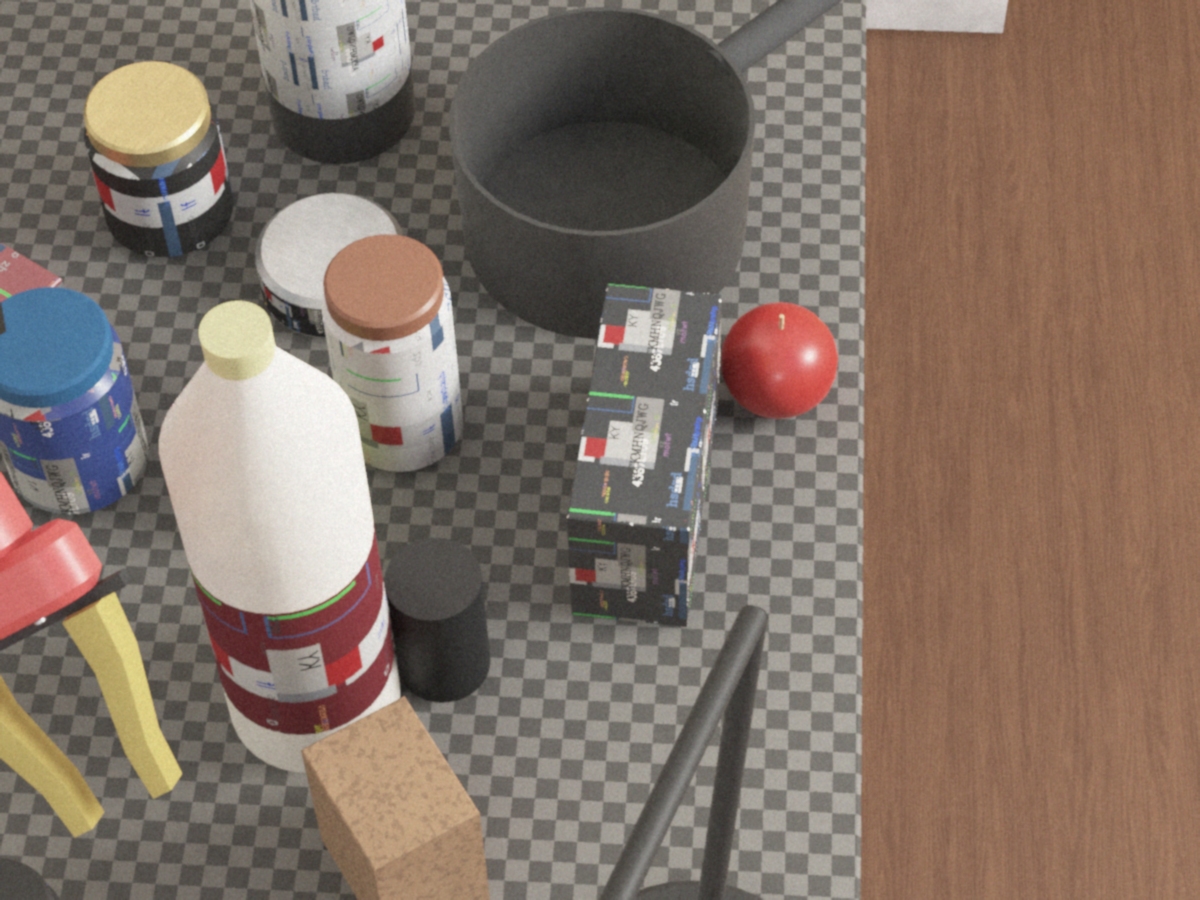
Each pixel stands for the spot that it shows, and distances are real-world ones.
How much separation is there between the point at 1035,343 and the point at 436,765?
54.83 inches

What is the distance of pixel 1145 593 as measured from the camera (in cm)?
231.6

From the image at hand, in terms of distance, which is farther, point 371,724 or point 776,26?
point 776,26

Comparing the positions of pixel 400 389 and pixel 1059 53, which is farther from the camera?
pixel 1059 53

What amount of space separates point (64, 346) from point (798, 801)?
0.440 metres

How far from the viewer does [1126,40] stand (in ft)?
8.872

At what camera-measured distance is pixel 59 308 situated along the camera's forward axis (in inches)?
52.64

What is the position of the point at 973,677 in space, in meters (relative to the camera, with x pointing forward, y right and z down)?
(2.270, 0.329, 0.200)

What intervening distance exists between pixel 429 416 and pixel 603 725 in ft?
0.628

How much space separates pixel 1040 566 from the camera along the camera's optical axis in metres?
2.334

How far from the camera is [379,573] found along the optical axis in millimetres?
1231

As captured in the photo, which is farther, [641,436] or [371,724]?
[641,436]

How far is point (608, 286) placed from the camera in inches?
53.67

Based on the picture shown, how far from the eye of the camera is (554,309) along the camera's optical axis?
1.445 meters

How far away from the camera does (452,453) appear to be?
1.418m

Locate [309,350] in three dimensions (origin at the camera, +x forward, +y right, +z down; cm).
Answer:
(146.0, -16.4, -5.6)

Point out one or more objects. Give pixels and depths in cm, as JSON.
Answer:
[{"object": "pot", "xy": [608, 157], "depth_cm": 153.3}]

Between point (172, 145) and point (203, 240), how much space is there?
8.2 centimetres
